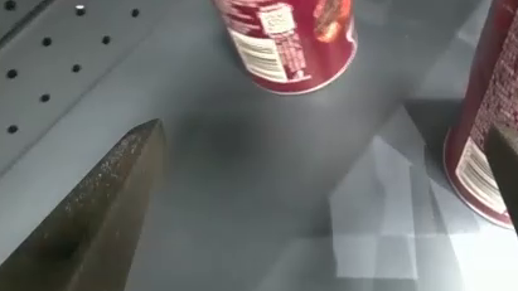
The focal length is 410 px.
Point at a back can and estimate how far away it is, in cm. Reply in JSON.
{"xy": [281, 3], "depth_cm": 16.6}
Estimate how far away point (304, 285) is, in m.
0.179
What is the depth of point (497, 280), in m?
0.167
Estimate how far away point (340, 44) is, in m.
0.204
